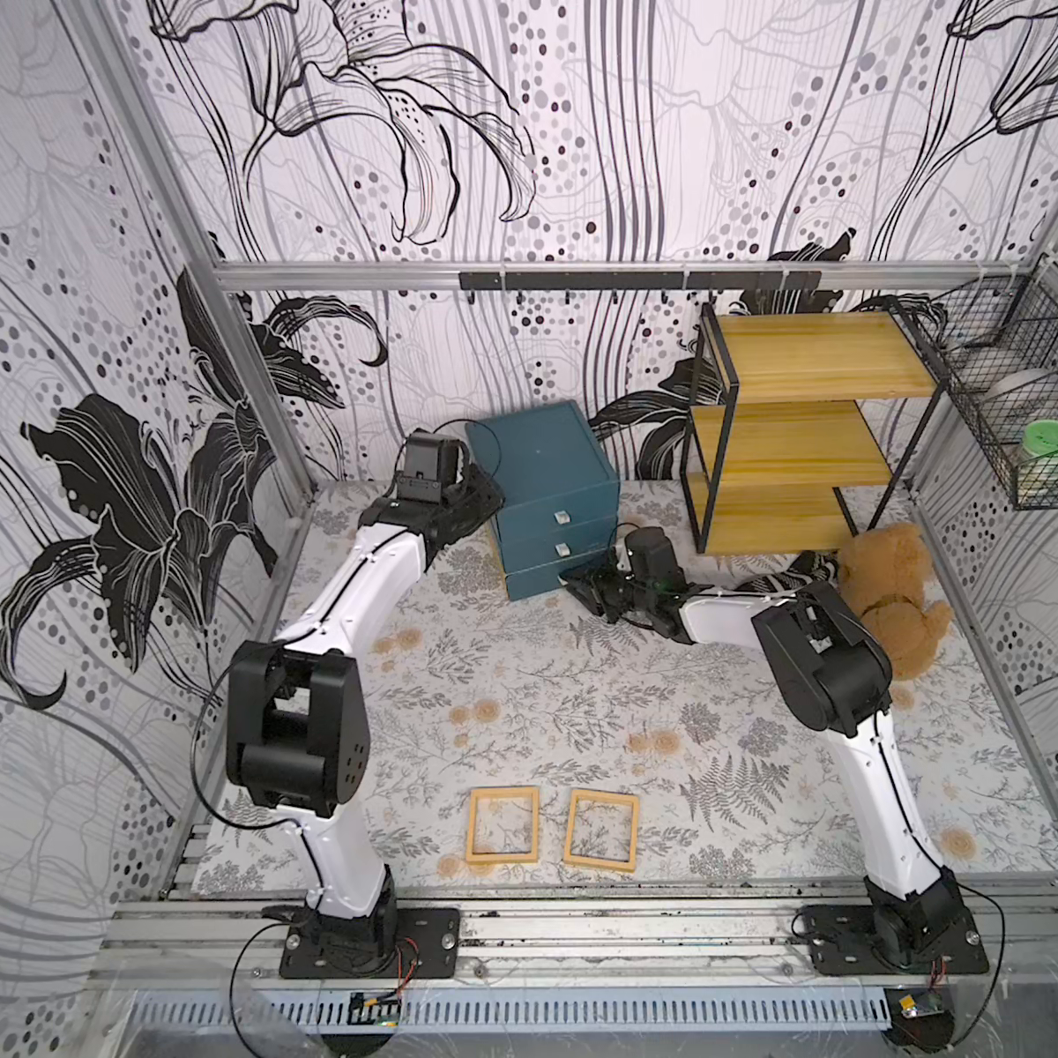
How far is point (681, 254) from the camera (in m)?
0.94
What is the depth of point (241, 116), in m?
0.79
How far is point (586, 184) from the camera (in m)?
0.87
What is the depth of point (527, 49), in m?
0.75
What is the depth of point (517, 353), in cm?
106.2
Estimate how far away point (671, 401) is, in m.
1.14
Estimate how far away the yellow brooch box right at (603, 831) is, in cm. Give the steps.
True size ≈ 9.3 cm
Edges: (567, 831), (639, 831)
Size in the image = 639 - 567 = 72 px
Focal length ≈ 640 px
Depth = focal length · true size / size in the image = 640 · 9.3 / 72 = 82.7 cm
